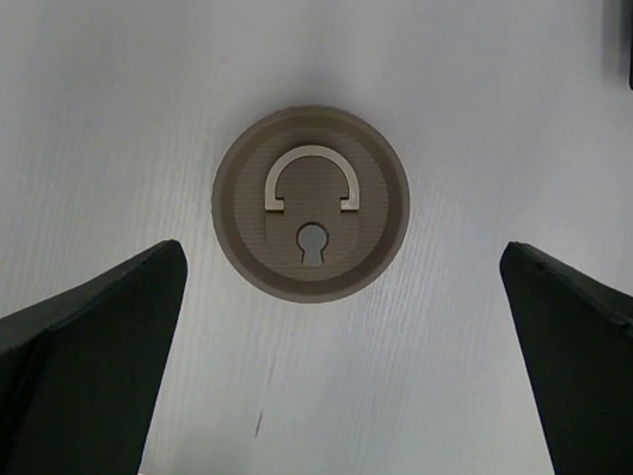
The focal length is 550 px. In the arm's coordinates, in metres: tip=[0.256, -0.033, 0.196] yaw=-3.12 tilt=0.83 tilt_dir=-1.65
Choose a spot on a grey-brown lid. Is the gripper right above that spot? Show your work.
Grey-brown lid: pixel (310, 204)
Spot straight below the gripper: (317, 208)
Offset right in the picture ≈ -0.004 m
Offset up in the picture ≈ 0.002 m
Picture right, in the arm's axes = (cos(yaw), sin(yaw)) = (cos(-3.12), sin(-3.12)) = (-1.000, -0.022)
Picture up, in the arm's axes = (-sin(yaw), cos(yaw)) = (0.022, -1.000)
Move = offset right × picture right + offset up × picture up = -0.004 × (-1.000, -0.022) + 0.002 × (0.022, -1.000) = (0.004, -0.002) m
New position = tip + move = (0.256, -0.033) + (0.004, -0.002) = (0.260, -0.035) m
Length of the move = √(0.004² + (-0.002)²) = 0.004 m
Lined up (within 0.02 m)? 0.004 < 0.02, so yes
